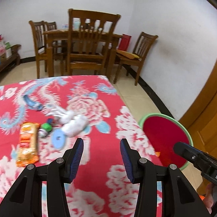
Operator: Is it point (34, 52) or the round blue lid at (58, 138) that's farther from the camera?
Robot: Point (34, 52) is the farther one.
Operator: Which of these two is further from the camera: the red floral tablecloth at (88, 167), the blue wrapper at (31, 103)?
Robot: The blue wrapper sits farther back.
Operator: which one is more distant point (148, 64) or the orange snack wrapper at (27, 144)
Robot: Point (148, 64) sits farther back.
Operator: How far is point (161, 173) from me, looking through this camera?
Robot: It's 2.4 inches away.
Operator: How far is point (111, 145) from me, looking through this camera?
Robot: Around 8.5 inches.
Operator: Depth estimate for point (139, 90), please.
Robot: Approximately 62.9 inches.
